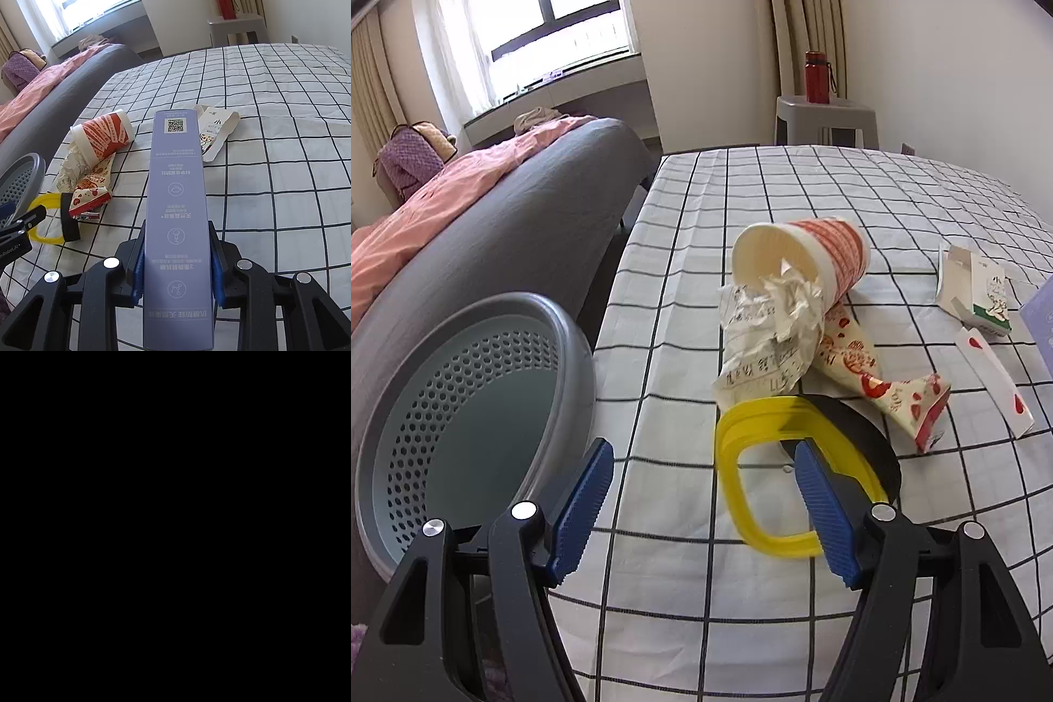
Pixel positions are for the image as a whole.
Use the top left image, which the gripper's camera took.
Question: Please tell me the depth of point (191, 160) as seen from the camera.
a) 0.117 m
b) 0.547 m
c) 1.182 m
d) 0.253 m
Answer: a

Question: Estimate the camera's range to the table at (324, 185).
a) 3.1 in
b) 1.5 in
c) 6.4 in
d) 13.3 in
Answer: c

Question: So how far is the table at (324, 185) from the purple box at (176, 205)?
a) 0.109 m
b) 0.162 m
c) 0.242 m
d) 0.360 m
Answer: b

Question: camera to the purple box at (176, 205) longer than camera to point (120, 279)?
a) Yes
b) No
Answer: a

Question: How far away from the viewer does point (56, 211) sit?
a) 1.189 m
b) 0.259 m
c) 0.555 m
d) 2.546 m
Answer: b

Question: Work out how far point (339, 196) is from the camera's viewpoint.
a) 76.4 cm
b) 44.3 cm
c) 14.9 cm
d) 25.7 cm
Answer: c

